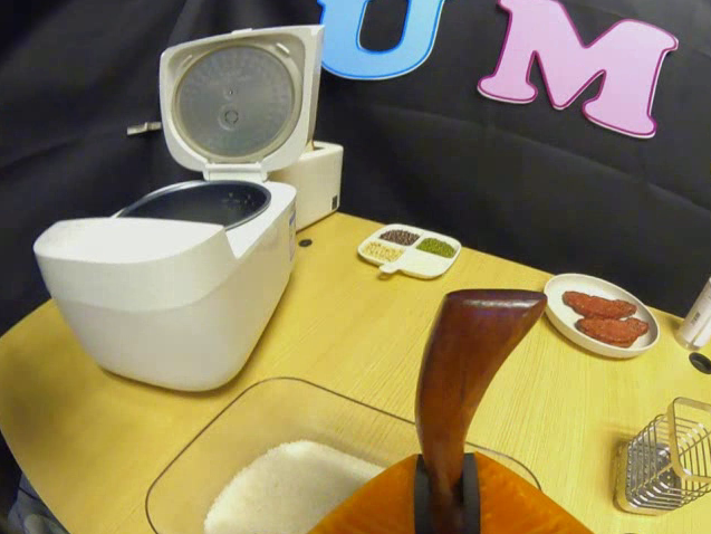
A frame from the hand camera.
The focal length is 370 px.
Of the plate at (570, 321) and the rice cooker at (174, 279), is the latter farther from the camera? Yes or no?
no
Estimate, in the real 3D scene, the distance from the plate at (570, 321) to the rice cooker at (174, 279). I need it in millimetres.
Roughly 483mm.
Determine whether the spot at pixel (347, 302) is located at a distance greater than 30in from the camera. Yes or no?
no
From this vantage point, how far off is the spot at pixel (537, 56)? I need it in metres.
The spot at pixel (537, 56) sits about 0.500m away.
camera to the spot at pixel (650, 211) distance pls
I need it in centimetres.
It's about 51.7cm away.
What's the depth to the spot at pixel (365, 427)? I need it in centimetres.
Depth: 29.2cm.
